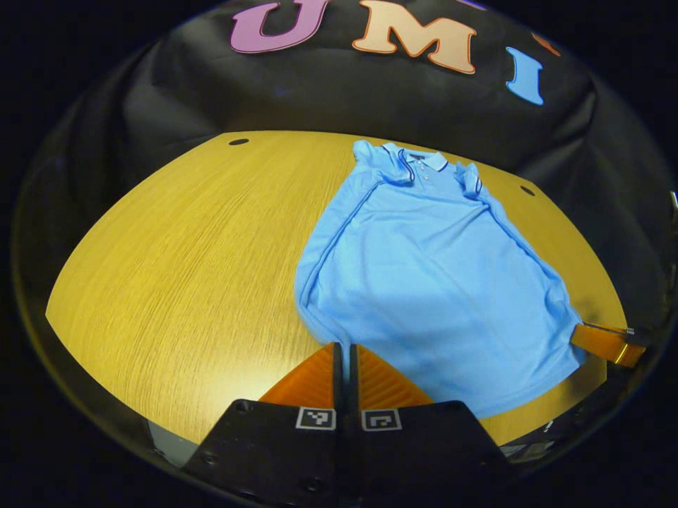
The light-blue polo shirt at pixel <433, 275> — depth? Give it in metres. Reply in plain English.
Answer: Approximately 0.205 meters.
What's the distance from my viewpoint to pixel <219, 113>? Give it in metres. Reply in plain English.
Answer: Maybe 0.476 meters.
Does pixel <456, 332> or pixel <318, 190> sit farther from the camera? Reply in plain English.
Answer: pixel <318, 190>
